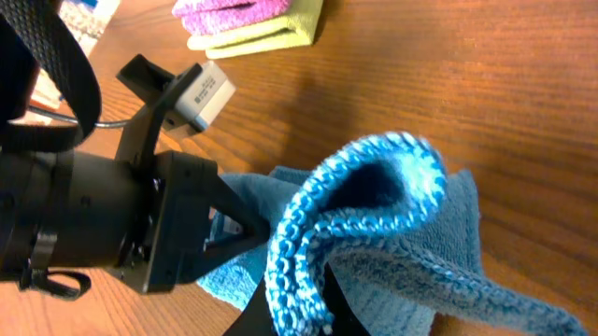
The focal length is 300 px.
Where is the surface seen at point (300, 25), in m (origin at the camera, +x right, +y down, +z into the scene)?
(0.004, -0.128, 0.275)

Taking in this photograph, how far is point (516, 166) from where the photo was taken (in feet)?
0.544

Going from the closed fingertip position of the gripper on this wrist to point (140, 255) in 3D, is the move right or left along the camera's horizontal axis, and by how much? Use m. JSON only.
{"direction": "left", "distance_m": 0.071}

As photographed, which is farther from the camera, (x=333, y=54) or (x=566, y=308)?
(x=333, y=54)

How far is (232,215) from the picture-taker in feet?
0.635

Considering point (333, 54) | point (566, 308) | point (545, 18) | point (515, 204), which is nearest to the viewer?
point (566, 308)

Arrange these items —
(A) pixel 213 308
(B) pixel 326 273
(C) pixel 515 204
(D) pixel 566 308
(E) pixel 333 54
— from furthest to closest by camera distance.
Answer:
1. (E) pixel 333 54
2. (A) pixel 213 308
3. (C) pixel 515 204
4. (D) pixel 566 308
5. (B) pixel 326 273

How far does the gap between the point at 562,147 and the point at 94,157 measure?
0.238 m

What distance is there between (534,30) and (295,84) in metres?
0.177

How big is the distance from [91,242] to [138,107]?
35.9cm

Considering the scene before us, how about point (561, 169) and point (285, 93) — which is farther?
point (285, 93)

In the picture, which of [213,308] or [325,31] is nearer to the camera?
[213,308]

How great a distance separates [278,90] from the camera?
11.45 inches

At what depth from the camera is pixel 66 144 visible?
0.121 meters

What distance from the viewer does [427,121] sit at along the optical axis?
20.2 cm

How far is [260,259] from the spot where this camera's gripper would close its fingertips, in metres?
0.122

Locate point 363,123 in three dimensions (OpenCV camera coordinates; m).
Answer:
(0.051, -0.032, 0.228)

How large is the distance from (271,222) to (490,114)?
0.156 m

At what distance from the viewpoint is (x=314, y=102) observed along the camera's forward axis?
0.859 ft

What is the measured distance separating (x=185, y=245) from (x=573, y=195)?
0.631ft

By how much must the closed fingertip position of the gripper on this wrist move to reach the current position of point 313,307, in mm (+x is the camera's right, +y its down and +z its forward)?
(4, -7, -35)

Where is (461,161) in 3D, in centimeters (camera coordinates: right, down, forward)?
(9.9, -0.3, 18.2)

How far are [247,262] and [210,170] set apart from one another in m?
0.085

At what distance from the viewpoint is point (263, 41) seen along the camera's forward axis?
307 mm

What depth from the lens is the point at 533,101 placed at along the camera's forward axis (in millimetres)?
172

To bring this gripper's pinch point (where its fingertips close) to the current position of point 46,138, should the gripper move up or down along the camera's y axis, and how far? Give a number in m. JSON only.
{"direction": "up", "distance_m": 0.046}

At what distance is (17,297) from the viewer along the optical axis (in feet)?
1.420
